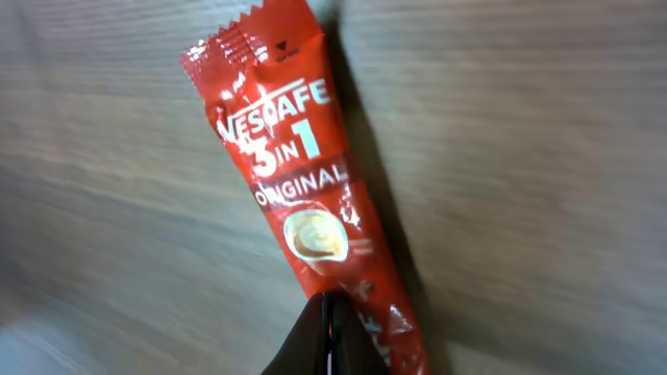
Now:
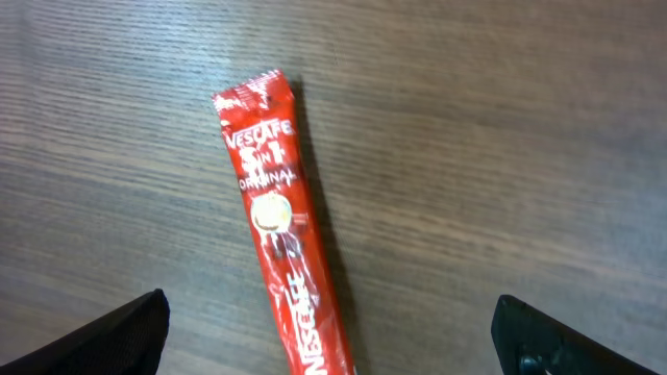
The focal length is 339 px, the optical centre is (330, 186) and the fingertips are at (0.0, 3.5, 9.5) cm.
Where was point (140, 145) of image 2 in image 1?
[161, 156]
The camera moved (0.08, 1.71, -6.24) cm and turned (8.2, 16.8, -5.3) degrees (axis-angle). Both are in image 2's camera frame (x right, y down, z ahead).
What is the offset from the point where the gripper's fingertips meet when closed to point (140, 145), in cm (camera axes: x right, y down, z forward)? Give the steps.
In image 1: (161, 156)
Lens distortion: small
With the camera's turn undone = (161, 156) rotated by (-8.2, -16.8, 5.3) degrees = (15, 179)
Parallax in x = 15 - 140 = -125 px
Pixels from centre = 15 - 330 = -315 px
Depth = (focal length * move right - pixels from centre * move ahead) / parallax = (339 * 0.08 - (-315) * (-6.24)) / (-125) = (27.12 - 1965.6) / (-125) = -1938.48 / (-125) = 15.5 cm
Right of the camera = (x - centre x) * depth / focal length = (140 - 330) * 15.5 / 339 = -8.7 cm
Down from the camera = (y - centre y) * depth / focal length = (145 - 186) * 15.5 / 339 = -1.9 cm
Offset = (right, down, depth) - fingertips = (-8.7, -1.9, 15.5) - (0.0, 3.5, 9.5) = (-8.7, -5.4, 6.0) cm
Between the fingers? no
